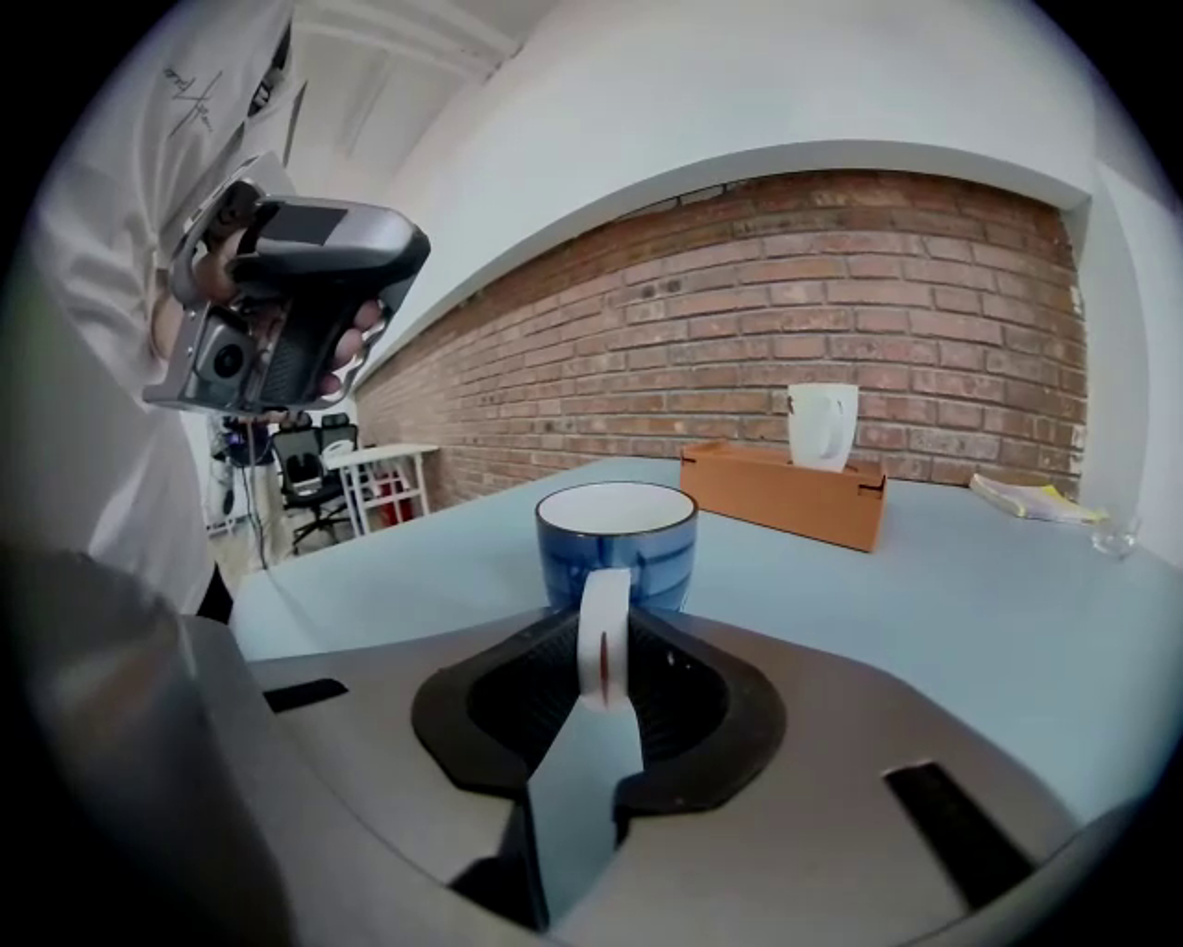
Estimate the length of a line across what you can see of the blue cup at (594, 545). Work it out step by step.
True span ≈ 7.0 cm
Endpoints: (538, 545), (695, 545)
Apparent span = 695 − 538 = 157 px
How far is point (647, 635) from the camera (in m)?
0.08
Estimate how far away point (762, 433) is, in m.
0.56
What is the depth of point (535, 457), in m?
1.00
